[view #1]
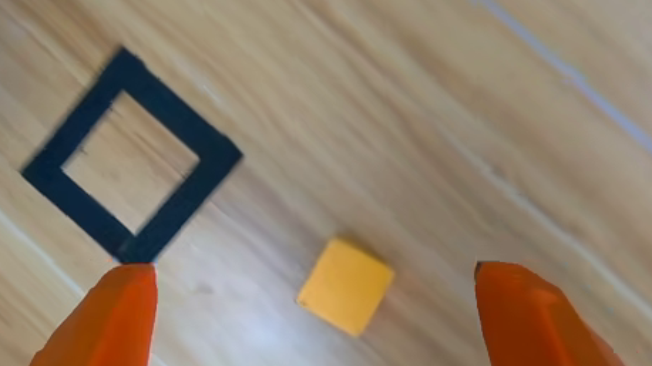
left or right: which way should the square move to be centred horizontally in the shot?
right
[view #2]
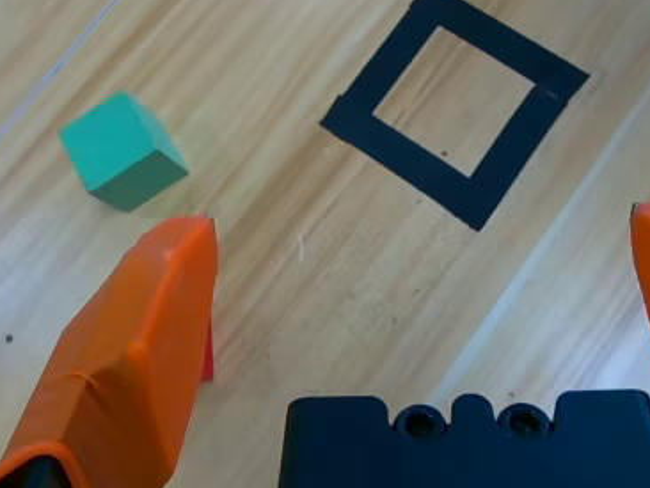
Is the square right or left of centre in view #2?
right
